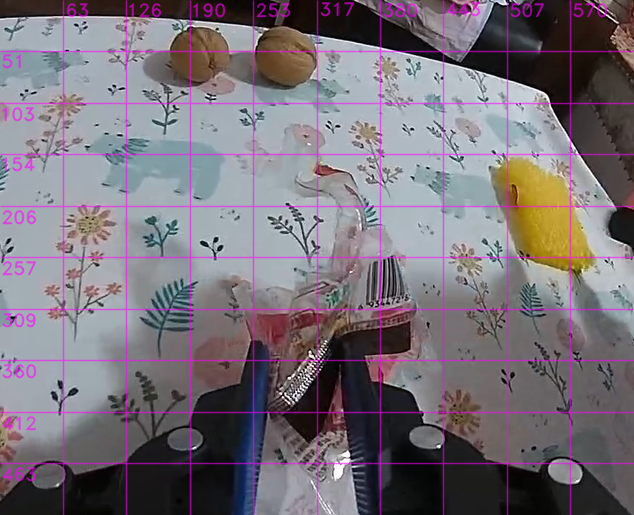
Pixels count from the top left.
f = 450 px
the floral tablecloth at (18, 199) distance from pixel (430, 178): 22 cm
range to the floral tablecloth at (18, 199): 16 cm
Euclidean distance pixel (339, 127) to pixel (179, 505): 23 cm
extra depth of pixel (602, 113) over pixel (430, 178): 81 cm
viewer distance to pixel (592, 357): 21 cm
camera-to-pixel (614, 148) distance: 98 cm
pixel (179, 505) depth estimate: 7 cm
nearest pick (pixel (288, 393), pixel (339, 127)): Pixel (288, 393)
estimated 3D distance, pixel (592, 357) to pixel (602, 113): 117 cm
